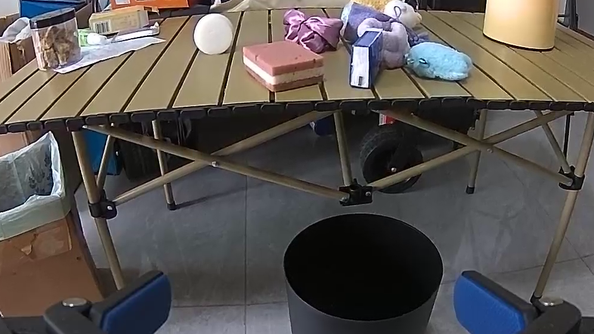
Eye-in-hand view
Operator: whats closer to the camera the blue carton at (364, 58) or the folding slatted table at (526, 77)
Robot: The blue carton, I think.
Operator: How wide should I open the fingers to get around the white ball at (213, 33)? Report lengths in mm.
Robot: I'd say 64 millimeters.
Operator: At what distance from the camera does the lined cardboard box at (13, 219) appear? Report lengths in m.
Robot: That's 0.578 meters.
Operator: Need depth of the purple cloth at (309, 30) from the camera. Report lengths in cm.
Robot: 65.5 centimeters from the camera.
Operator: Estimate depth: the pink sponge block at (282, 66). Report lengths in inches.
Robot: 20.5 inches.
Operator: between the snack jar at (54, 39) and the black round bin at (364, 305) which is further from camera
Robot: The black round bin is the more distant one.
